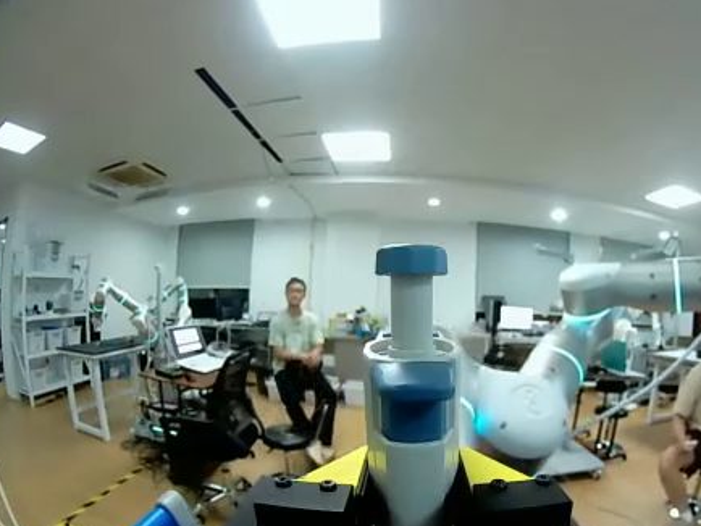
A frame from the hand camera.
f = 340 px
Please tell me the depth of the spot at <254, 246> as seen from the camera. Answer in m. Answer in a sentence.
Along the camera's viewing axis, the spot at <254, 246> is 5.77 meters out.
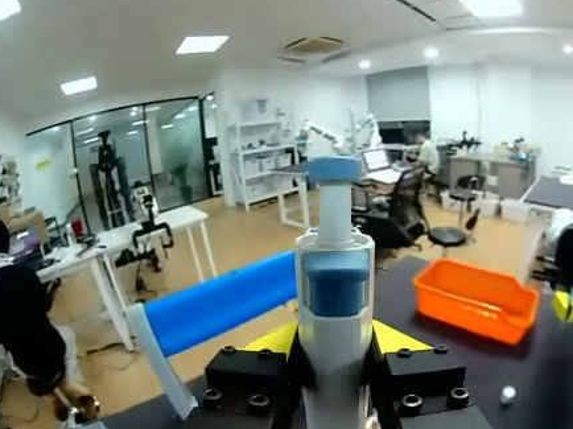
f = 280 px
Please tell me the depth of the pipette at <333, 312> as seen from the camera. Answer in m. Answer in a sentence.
Along the camera's viewing axis, the pipette at <333, 312> is 0.09 meters out.
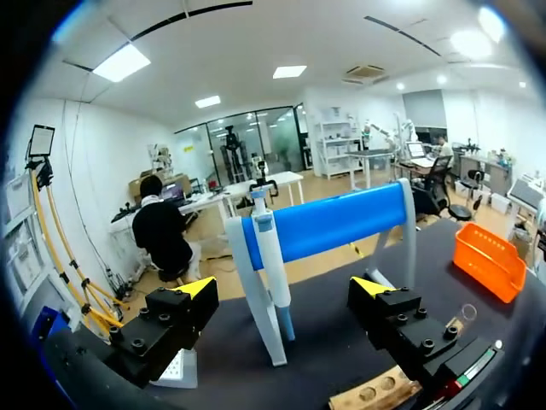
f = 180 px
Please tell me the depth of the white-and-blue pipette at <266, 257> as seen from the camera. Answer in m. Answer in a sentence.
Along the camera's viewing axis, the white-and-blue pipette at <266, 257> is 0.20 meters out.
